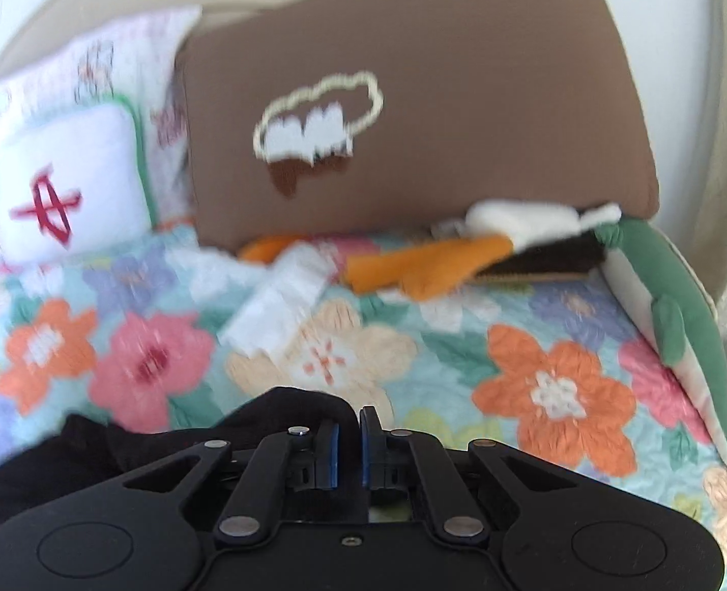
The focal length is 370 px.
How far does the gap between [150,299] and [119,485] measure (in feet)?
1.249

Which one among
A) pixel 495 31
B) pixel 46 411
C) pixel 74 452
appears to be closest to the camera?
pixel 74 452

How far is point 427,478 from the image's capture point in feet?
0.232

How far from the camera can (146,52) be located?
0.400 m

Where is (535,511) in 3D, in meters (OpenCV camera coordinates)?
(0.031, 0.038, 0.055)

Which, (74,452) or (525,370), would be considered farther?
(525,370)

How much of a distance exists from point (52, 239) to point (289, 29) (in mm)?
440

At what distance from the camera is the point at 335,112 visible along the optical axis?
1.228 feet

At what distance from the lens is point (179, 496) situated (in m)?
0.058

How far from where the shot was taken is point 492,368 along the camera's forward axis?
1.087 ft

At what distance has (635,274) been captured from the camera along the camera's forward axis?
0.362 meters

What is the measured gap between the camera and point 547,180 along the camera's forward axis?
0.395 meters

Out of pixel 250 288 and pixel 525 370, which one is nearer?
pixel 525 370

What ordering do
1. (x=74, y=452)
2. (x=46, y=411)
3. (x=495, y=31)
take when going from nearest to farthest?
(x=74, y=452) → (x=46, y=411) → (x=495, y=31)

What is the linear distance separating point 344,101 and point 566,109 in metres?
0.253

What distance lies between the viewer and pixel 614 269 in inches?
15.77

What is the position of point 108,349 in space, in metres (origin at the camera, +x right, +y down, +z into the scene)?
(-0.262, 0.050, 0.327)

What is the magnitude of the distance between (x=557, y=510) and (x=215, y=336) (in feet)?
1.063

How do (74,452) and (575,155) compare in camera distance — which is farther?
(575,155)

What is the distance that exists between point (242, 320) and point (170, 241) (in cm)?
22.0

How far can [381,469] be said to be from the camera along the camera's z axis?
3.75 inches

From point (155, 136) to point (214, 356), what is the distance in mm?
370

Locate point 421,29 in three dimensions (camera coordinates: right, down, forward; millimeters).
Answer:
(66, -298, 349)
